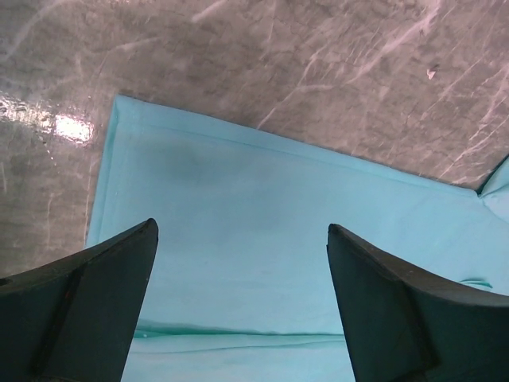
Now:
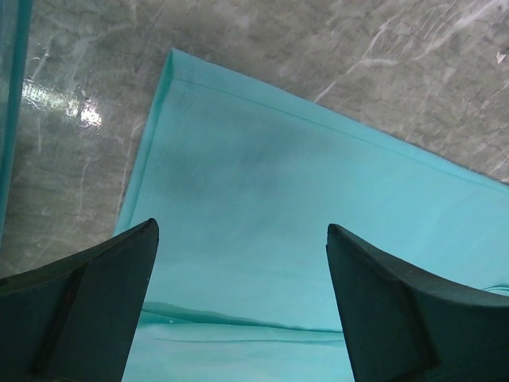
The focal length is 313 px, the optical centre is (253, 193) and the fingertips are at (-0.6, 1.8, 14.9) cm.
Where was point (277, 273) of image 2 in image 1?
[245, 283]
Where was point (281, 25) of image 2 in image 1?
[216, 64]
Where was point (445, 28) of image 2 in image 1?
[373, 53]
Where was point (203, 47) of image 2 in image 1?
[147, 89]
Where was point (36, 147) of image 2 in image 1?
[1, 188]
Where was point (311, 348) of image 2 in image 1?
[287, 352]
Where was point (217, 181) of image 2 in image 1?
[175, 205]
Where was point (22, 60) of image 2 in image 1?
out of view
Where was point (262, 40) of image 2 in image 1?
[200, 78]
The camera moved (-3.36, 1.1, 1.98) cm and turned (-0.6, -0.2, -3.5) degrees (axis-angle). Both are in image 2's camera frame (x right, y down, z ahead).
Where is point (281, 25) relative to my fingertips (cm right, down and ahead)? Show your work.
Same point in image 1: (216, 64)
Lens distortion: small
With the camera's turn undone = (216, 64) rotated by (0.6, 0.2, 3.5) degrees = (225, 58)
Shift in x = 225 − 281 = -56 px
Pixels from centre = 225 − 253 = -28 px
Depth = (focal length × move right − pixels from centre × move ahead) ÷ shift = (313 × (-3.36) − (-28) × 1.98) ÷ (-56) = (-1051.68 − (-55.44)) ÷ (-56) = -996.24 ÷ (-56) = 17.8 cm
Right of the camera = (x − centre x) × depth ÷ focal length = (281 − 253) × 17.8 ÷ 313 = 1.6 cm
Down from the camera = (y − centre y) × depth ÷ focal length = (25 − 193) × 17.8 ÷ 313 = -9.6 cm
From the fingertips = (right, down, depth) − fingertips = (1.6, -9.6, 17.8) − (-0.6, 1.8, 14.9) = (2.2, -11.4, 2.9) cm
Between the fingers? no
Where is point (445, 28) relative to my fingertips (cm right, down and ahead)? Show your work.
Same point in image 1: (373, 53)
Lens distortion: small
With the camera's turn undone = (373, 53) rotated by (0.6, 0.2, 3.5) degrees = (383, 57)
Shift in x = 383 − 445 = -62 px
Pixels from centre = 383 − 253 = 130 px
Depth = (focal length × move right − pixels from centre × move ahead) ÷ shift = (313 × (-3.36) − 130 × 1.98) ÷ (-62) = (-1051.68 − 257.4) ÷ (-62) = -1309.08 ÷ (-62) = 21.1 cm
Right of the camera ≈ 13.2 cm
Down from the camera ≈ -11.3 cm
From the fingertips = (right, down, depth) − fingertips = (13.2, -11.3, 21.1) − (-0.6, 1.8, 14.9) = (13.8, -13.1, 6.2) cm
Between the fingers? no
